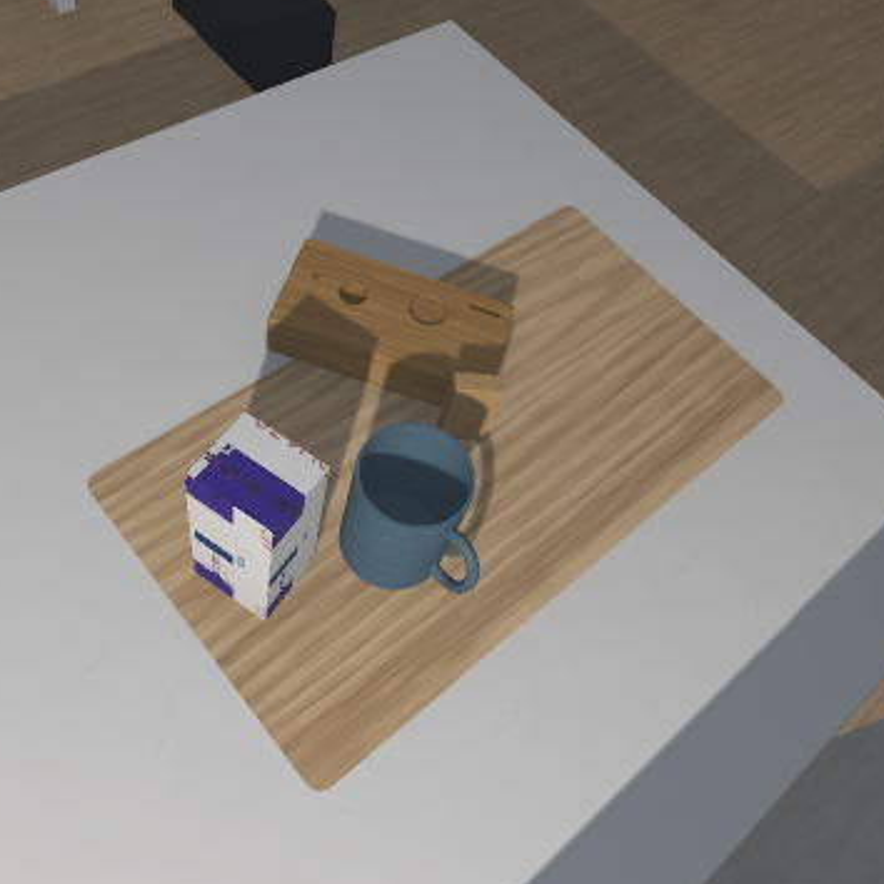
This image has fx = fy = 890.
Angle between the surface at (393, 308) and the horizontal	0 deg
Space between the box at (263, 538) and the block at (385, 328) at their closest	6 inches
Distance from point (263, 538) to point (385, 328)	11 inches
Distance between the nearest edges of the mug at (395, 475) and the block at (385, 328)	4 inches
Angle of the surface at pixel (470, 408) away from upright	0 deg
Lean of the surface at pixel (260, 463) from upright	90 deg
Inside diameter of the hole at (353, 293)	1 inch
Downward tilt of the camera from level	57 deg
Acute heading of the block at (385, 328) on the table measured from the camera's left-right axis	15 deg
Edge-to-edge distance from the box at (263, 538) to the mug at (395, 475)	1 inch
